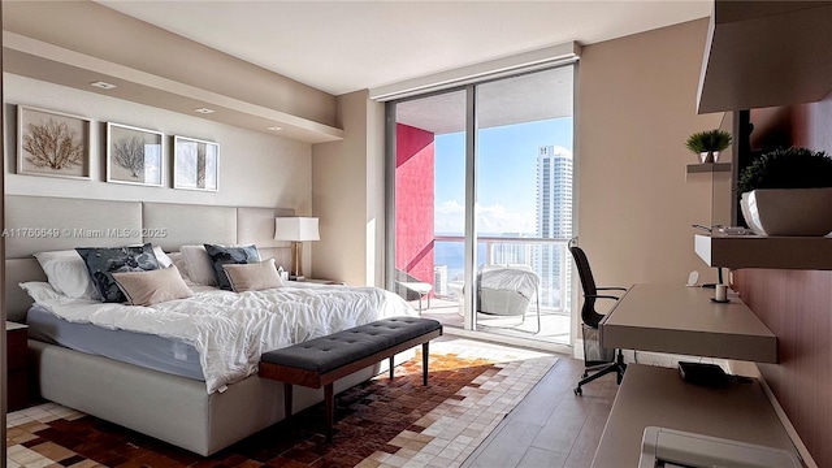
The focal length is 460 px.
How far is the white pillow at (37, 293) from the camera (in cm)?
320.9
